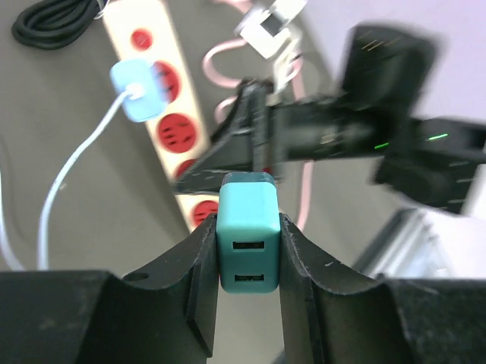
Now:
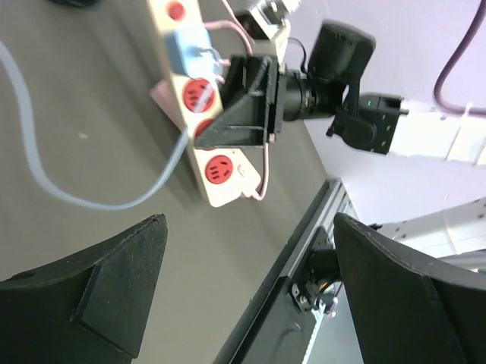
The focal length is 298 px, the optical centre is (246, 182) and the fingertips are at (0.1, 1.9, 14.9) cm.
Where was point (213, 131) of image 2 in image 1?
[191, 175]
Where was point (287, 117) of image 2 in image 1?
[299, 158]
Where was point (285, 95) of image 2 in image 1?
[287, 131]
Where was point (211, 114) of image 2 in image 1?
[193, 155]
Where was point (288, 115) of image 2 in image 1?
[298, 155]
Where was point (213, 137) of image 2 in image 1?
[194, 181]
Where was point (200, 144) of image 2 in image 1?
[179, 188]
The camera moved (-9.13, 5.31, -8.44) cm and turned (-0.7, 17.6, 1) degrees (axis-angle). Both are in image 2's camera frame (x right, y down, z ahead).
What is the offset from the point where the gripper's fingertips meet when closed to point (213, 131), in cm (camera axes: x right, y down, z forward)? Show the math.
In image 1: (191, 175)
Lens distortion: small
Without the rotation = (191, 175) rotated by (0.7, -17.6, -1) degrees = (87, 172)
Shift in x = 87 − 213 = -126 px
Pixels from centre = 87 − 246 = -159 px
Depth = (focal length × move right − pixels from centre × move ahead) ÷ shift = (298 × (-9.13) − (-159) × (-8.44)) ÷ (-126) = (-2720.74 − 1341.96) ÷ (-126) = -4062.7 ÷ (-126) = 32.2 cm
Right of the camera = (x − centre x) × depth ÷ focal length = (213 − 246) × 32.2 ÷ 298 = -3.6 cm
Down from the camera = (y − centre y) × depth ÷ focal length = (131 − 182) × 32.2 ÷ 298 = -5.5 cm
From the fingertips = (right, down, depth) − fingertips = (-3.6, -5.5, 32.2) − (0.1, 1.9, 14.9) = (-3.7, -7.4, 17.3) cm
Would the fingertips close on that exact spot? no
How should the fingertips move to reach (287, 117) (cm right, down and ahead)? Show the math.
In image 1: (299, 158)
Lens distortion: small
Without the rotation = (299, 158) rotated by (0.7, -17.6, -1) degrees = (206, 154)
Shift in x = 206 − 287 = -81 px
Pixels from centre = 206 − 246 = -40 px
Depth = (focal length × move right − pixels from centre × move ahead) ÷ shift = (298 × (-9.13) − (-40) × (-8.44)) ÷ (-81) = (-2720.74 − 337.6) ÷ (-81) = -3058.34 ÷ (-81) = 37.8 cm
Right of the camera = (x − centre x) × depth ÷ focal length = (287 − 246) × 37.8 ÷ 298 = 5.2 cm
Down from the camera = (y − centre y) × depth ÷ focal length = (117 − 182) × 37.8 ÷ 298 = -8.2 cm
From the fingertips = (right, down, depth) − fingertips = (5.2, -8.2, 37.8) − (0.1, 1.9, 14.9) = (5.1, -10.1, 22.9) cm
Would the fingertips close on that exact spot? no
